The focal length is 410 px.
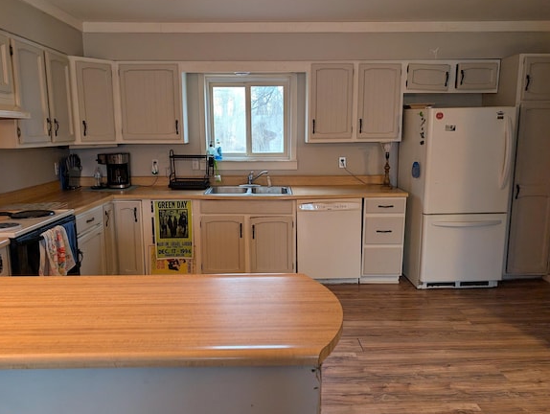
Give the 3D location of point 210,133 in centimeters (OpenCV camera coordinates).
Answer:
(-66, -74, 413)

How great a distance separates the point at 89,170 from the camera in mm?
4041

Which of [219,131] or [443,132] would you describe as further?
[219,131]

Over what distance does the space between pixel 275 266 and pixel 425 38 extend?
2559 mm

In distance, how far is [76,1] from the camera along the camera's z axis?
315cm

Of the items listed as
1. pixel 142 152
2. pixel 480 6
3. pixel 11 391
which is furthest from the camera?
pixel 142 152

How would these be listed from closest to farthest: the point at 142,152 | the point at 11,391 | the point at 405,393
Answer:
1. the point at 11,391
2. the point at 405,393
3. the point at 142,152

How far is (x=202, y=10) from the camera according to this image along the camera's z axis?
11.2 ft

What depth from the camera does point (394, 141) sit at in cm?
394

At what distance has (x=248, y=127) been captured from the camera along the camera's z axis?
4.16 metres

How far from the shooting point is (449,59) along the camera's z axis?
3887mm

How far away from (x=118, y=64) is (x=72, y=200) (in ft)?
4.41

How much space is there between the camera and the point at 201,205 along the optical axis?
359 centimetres

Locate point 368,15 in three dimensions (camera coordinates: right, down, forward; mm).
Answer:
(824, -1689, 3628)

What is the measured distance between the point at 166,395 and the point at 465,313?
287 cm

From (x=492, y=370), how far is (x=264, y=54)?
3.13m

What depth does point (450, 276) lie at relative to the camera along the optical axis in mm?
3678

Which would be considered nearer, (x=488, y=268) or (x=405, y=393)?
(x=405, y=393)

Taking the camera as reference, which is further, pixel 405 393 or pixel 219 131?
pixel 219 131

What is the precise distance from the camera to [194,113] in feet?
13.3

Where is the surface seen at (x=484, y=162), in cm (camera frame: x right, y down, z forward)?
(177, -38, 350)

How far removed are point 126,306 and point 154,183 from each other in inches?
122

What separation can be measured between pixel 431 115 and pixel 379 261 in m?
1.34
